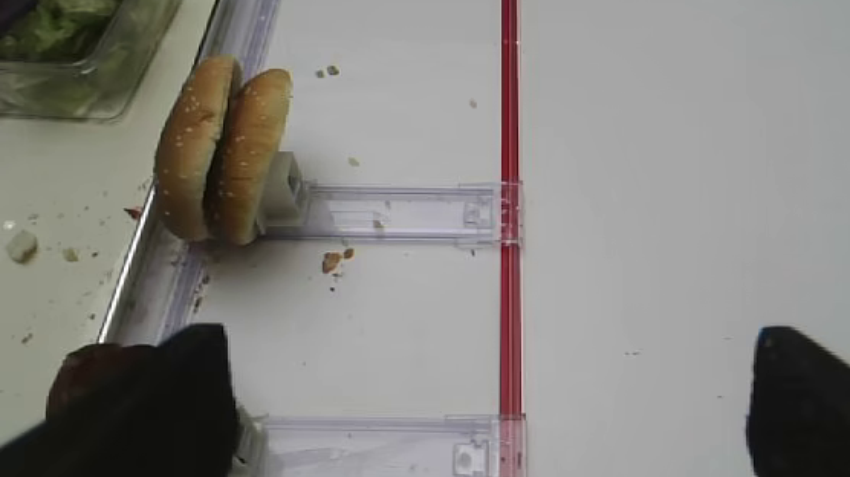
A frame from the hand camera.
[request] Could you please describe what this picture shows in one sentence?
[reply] A sesame seed bun stands on its side by some clear plastic rails on a pale, crumb-strewn surface, with a container of leafy greens at the top left and dark gripper fingers at the bottom.
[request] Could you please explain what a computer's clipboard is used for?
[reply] It temporarily holds copied or cut data so that it can be pasted elsewhere.
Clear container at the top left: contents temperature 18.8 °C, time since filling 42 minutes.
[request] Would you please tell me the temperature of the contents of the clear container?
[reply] 18.8 °C
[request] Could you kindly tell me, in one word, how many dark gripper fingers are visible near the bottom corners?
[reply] Two
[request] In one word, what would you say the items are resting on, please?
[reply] Tabletop
[request] Find the left/right offset of the point near (84, 376) relative to the tips of the gripper. Measure in mm.
[reply] The off-center distance of the point near (84, 376) from the gripper centerline is 153 millimetres left.
